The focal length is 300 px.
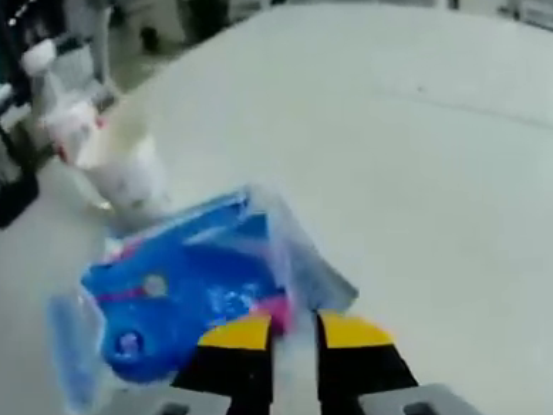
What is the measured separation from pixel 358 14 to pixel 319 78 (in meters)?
0.422

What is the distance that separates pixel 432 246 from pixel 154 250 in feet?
0.593

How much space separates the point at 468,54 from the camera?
384mm

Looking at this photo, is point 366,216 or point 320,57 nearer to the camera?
point 366,216

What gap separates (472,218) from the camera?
191 millimetres

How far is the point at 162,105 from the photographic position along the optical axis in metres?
0.423

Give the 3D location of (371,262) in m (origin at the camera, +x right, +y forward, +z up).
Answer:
(0.062, 0.189, -0.036)

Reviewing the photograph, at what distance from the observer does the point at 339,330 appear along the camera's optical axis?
0.311 ft

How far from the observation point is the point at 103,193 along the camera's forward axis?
0.670 feet

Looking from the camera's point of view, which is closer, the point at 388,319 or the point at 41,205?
the point at 388,319

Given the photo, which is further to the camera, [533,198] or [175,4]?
[175,4]

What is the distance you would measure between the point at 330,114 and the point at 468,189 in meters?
0.168

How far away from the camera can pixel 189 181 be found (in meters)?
0.281

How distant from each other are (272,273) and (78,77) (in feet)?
5.891

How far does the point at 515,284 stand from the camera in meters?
0.147

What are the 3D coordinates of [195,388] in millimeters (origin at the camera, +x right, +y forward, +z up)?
(-19, 61, -44)

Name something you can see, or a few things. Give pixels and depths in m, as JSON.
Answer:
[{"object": "tissue pack", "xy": [172, 302], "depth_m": 0.169}, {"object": "cup", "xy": [127, 164], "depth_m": 0.190}]

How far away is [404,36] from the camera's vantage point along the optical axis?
1.543 ft
